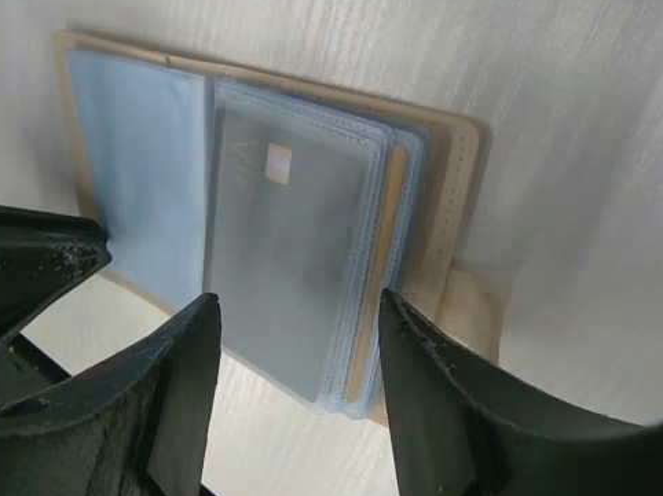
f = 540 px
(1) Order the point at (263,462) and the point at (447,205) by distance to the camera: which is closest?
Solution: the point at (447,205)
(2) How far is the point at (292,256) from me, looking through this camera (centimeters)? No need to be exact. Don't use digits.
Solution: seventeen centimetres
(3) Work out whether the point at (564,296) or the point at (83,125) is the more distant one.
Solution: the point at (83,125)
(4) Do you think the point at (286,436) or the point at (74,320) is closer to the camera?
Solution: the point at (286,436)
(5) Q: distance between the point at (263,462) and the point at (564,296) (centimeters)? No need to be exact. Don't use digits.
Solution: fifteen centimetres
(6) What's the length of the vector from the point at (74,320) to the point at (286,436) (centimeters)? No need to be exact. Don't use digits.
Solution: thirteen centimetres
